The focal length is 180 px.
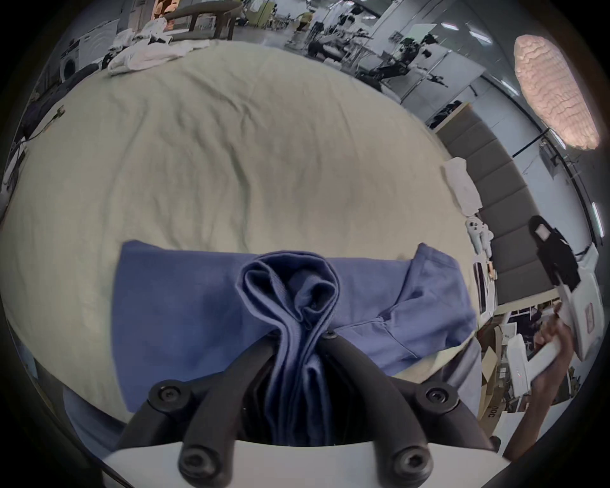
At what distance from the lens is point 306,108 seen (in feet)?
0.96

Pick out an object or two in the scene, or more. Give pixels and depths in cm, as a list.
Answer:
- blue shirt [184,297]: 11.3 cm

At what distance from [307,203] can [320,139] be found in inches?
5.57

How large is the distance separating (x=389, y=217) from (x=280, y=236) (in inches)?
7.18

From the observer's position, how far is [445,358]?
218mm

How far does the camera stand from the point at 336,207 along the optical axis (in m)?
0.22

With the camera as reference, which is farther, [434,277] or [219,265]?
[434,277]

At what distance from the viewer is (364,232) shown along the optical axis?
0.23m

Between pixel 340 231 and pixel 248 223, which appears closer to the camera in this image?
pixel 248 223

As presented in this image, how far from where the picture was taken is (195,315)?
0.368ft

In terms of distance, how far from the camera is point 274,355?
7.3 centimetres

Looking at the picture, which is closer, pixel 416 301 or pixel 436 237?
pixel 416 301

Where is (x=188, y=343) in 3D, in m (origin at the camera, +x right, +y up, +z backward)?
(-0.086, -0.073, -0.102)

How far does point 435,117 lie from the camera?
1.76m

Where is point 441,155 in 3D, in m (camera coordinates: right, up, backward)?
(0.662, 0.433, -0.644)

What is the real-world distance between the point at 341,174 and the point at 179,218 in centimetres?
22.0

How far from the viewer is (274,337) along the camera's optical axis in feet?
0.27

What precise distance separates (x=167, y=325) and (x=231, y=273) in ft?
0.22
